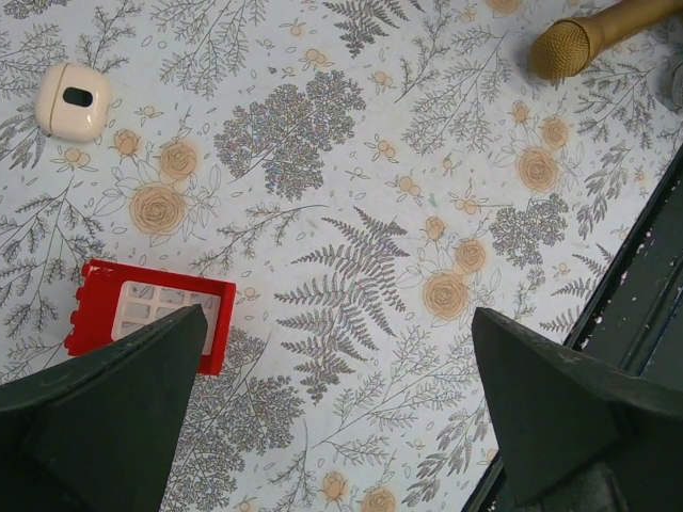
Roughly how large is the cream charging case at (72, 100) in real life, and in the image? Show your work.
Actual size ≈ 5.1 cm
Edge pixels: (65, 137), (80, 66)
Apparent size = √((80 - 65)² + (137 - 66)²) = 73 px
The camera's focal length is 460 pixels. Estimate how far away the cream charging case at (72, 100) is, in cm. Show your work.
Depth = focal length × actual size / apparent size = 460 × 5.1 / 73 = 32.1 cm
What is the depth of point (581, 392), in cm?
8.2
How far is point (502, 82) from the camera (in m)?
0.416
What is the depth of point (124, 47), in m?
0.350
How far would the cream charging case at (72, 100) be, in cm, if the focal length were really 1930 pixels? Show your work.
Depth = focal length × actual size / apparent size = 1930 × 5.1 / 73 = 134.8 cm
